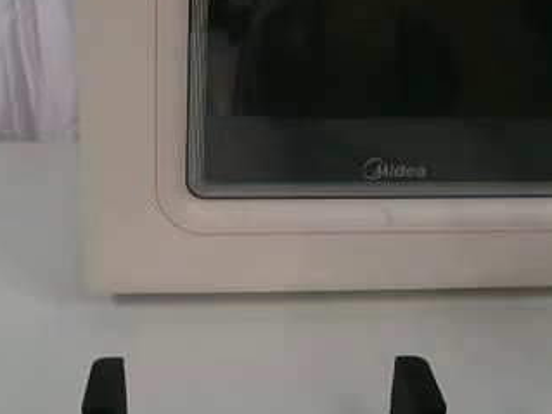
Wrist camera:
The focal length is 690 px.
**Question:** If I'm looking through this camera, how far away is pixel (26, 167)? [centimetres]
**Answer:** about 57.0 centimetres

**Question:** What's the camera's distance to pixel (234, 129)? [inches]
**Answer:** about 13.9 inches

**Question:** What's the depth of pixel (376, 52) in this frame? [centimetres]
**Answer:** about 34.7 centimetres

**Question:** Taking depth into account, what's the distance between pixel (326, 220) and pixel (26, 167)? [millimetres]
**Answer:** about 307 millimetres

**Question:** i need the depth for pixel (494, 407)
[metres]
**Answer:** about 0.350 metres

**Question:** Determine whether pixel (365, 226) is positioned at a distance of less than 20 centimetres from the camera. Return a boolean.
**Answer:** false

